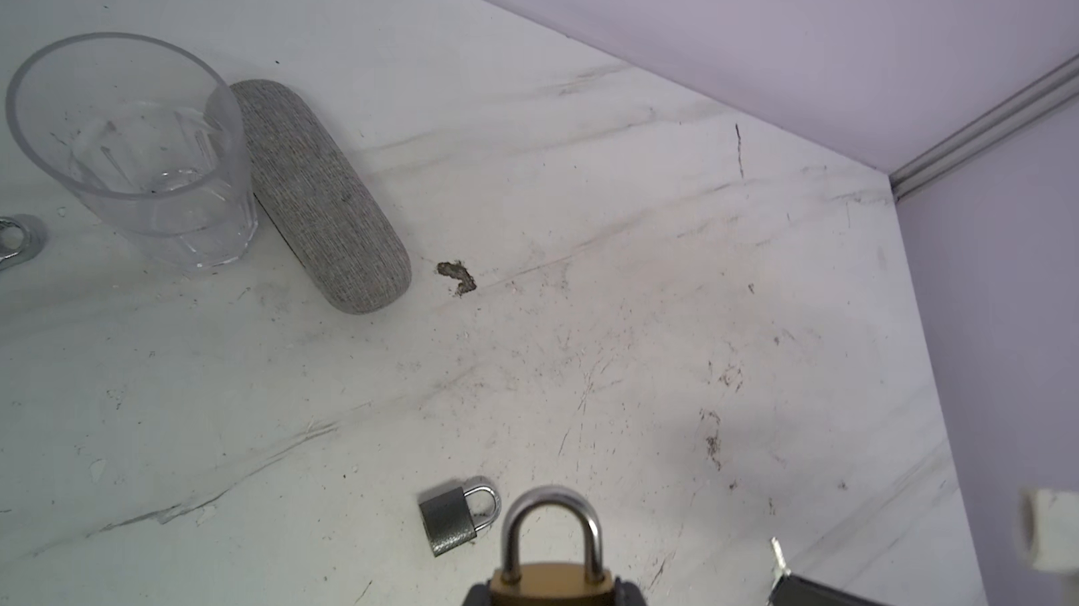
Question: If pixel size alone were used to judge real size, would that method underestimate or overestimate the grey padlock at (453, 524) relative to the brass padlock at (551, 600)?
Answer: Underestimate

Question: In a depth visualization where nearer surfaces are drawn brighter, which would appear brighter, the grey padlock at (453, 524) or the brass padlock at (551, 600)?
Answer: The brass padlock

